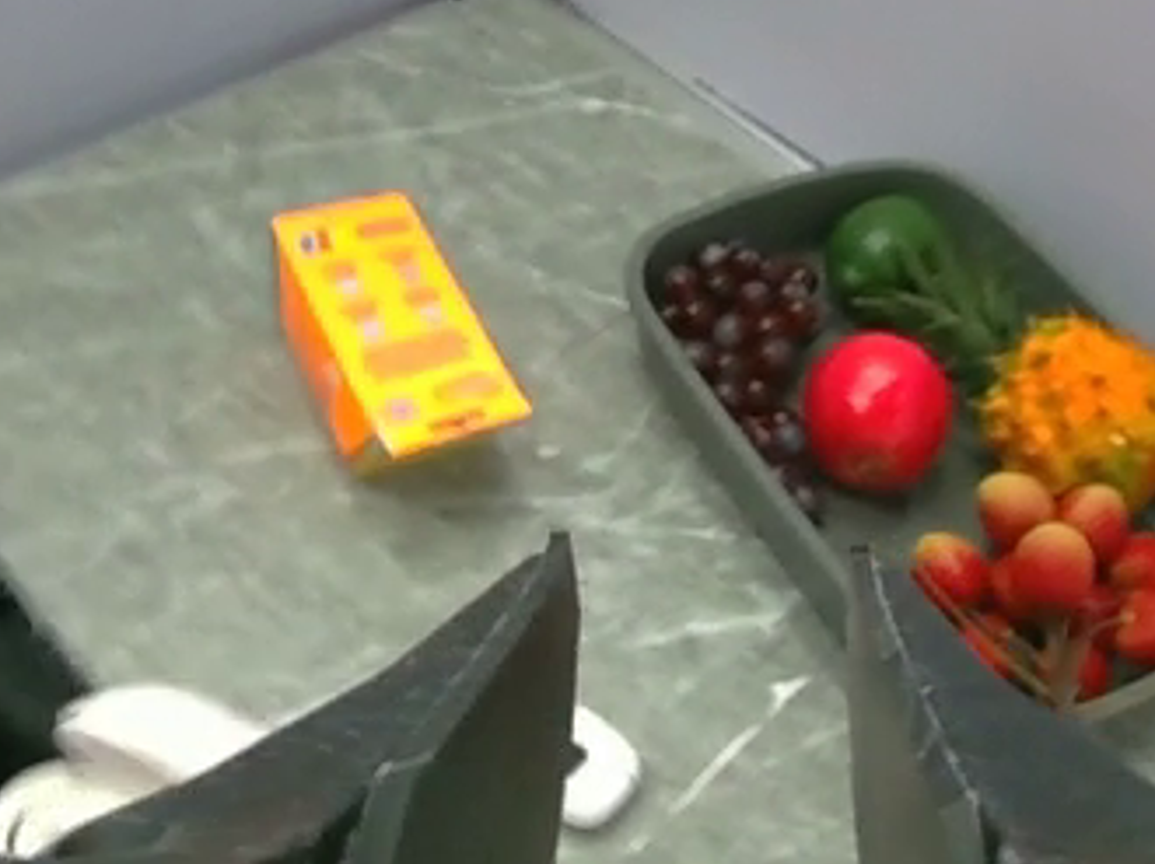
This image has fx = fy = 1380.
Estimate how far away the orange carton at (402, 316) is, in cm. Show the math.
Physical size ≈ 8.6 cm
Endpoints: (301, 364), (460, 290)
Apparent size = √((460 − 301)² + (364 − 290)²) = 175 px
Depth = focal length × physical size / apparent size = 1380 × 8.6 / 175 = 67.8 cm
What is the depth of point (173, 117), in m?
0.823
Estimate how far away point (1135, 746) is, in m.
0.680
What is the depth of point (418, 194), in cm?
82.4
